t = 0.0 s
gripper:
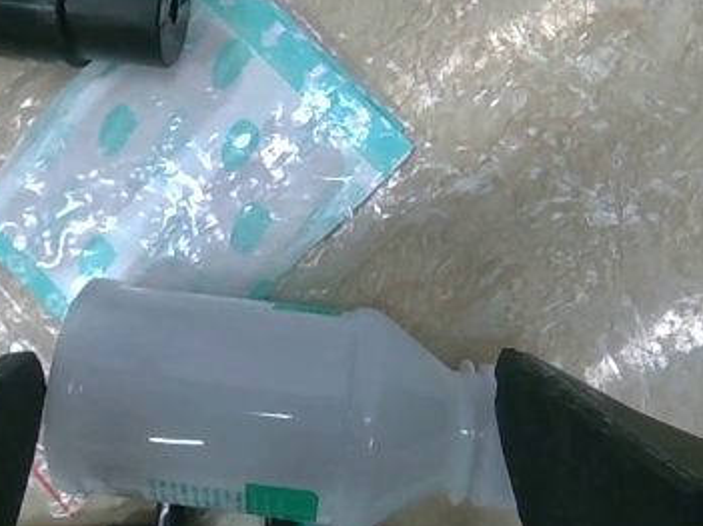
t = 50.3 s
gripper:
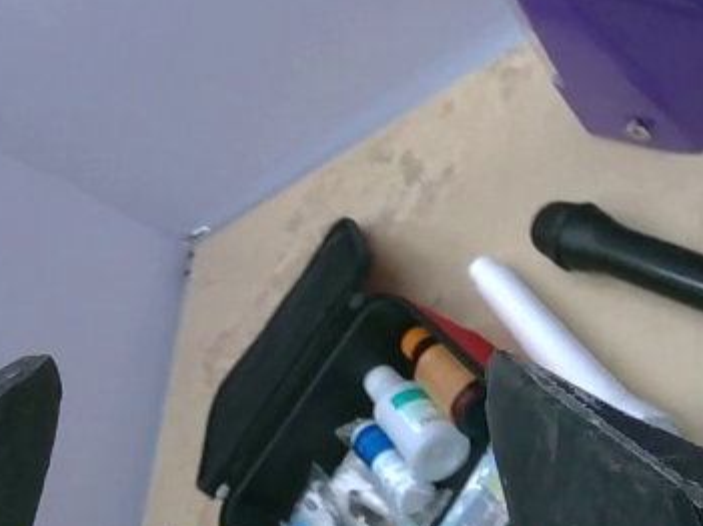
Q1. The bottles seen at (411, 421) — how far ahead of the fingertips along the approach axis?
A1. 201 millimetres

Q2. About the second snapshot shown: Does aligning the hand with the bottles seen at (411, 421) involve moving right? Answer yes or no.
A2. Yes

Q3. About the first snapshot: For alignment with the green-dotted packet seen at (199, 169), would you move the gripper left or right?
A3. Left

